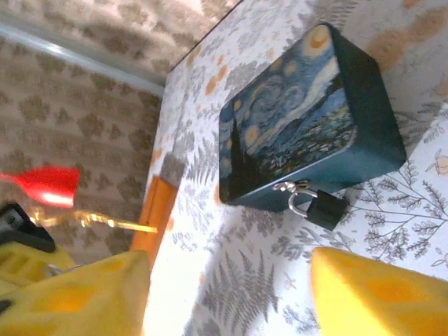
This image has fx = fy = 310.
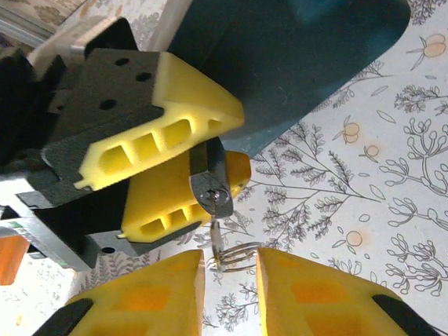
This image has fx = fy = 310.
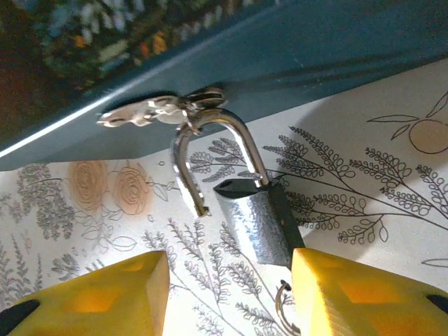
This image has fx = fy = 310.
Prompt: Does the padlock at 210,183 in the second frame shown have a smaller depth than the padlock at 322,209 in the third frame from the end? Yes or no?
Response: yes

